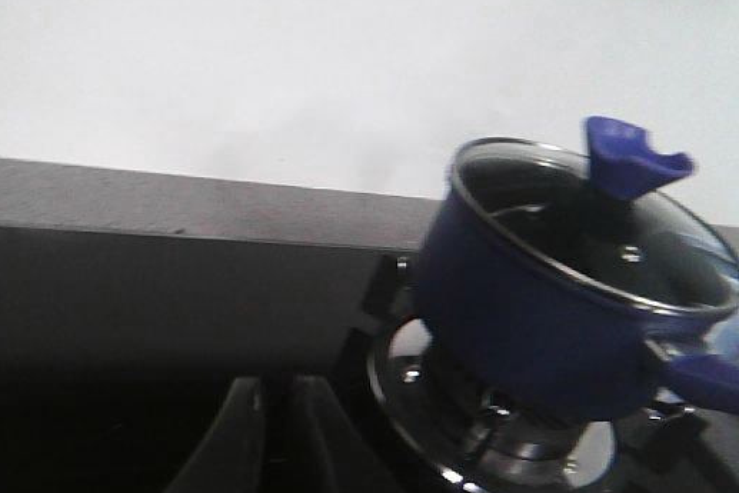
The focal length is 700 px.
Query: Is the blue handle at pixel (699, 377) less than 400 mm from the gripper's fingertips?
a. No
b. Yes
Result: b
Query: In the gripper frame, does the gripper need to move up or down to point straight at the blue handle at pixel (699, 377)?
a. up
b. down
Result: b
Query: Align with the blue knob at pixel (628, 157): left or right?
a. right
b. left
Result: a
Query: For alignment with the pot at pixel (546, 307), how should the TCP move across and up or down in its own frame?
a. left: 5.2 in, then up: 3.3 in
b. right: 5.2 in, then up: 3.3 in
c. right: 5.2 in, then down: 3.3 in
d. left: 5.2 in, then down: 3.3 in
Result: c
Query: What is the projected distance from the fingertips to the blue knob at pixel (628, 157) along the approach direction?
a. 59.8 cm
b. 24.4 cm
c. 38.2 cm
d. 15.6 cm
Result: b
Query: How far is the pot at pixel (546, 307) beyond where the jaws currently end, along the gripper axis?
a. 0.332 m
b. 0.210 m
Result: b
